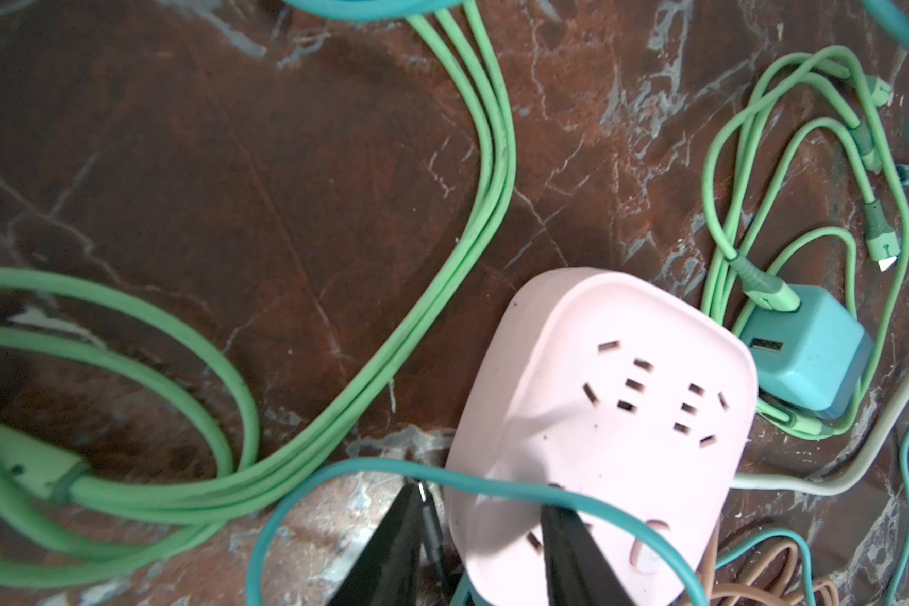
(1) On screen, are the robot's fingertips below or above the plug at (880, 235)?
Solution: below
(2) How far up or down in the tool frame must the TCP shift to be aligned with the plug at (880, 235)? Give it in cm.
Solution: up 4 cm
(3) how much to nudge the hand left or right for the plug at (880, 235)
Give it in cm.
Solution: right 21 cm
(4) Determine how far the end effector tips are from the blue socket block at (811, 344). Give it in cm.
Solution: approximately 15 cm
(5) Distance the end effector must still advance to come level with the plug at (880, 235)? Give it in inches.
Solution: approximately 4 in
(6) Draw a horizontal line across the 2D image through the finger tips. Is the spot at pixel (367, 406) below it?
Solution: no
